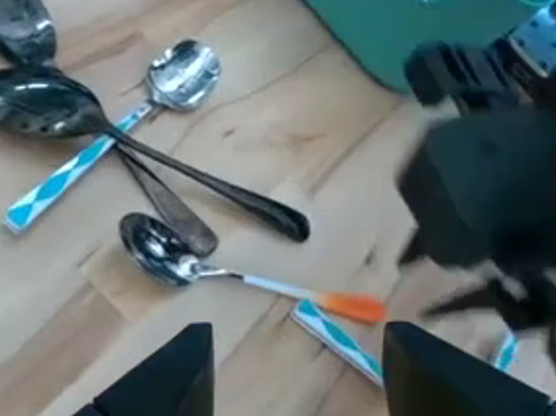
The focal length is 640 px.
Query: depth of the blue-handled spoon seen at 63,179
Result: 305 mm
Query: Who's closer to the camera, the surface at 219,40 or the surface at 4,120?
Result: the surface at 4,120
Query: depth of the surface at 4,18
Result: 325 mm
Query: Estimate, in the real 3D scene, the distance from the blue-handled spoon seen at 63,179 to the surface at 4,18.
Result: 93 mm
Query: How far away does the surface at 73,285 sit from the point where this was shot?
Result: 294 mm
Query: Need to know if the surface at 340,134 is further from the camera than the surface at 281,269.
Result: yes
